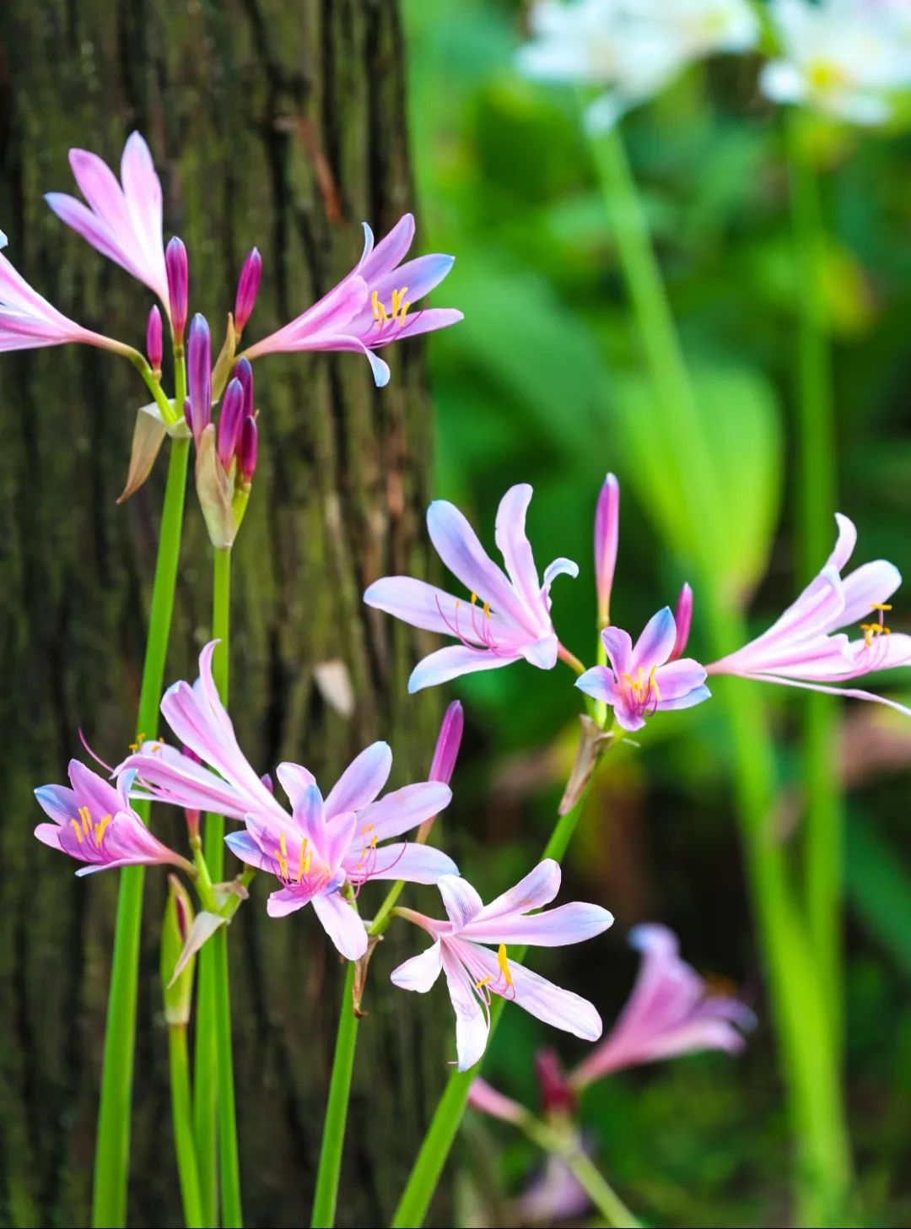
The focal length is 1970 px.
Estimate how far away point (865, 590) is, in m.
0.732
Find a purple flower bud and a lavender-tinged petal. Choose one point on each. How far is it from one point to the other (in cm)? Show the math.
Purple flower bud: at (606, 544), depth ≈ 70.9 cm
Lavender-tinged petal: at (544, 927), depth ≈ 66.0 cm
Difference in the image plane ≈ 13.2 cm
Depth difference = 70.9 - 66.0 = 4.9 cm
Distance = sqrt(difference in the image plane^2 + depth difference^2) = sqrt(13.2^2 + 4.9^2) = 14.1 cm
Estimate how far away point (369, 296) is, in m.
0.709
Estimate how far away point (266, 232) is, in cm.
100.2
